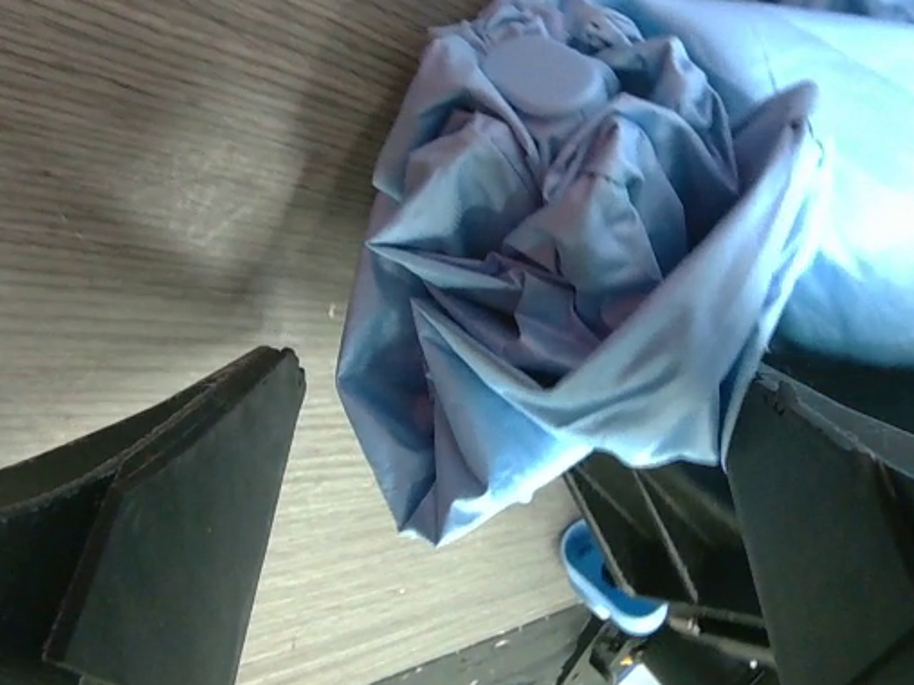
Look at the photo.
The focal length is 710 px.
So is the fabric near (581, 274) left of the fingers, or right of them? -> right
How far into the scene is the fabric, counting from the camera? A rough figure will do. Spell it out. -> one hundred fourteen millimetres
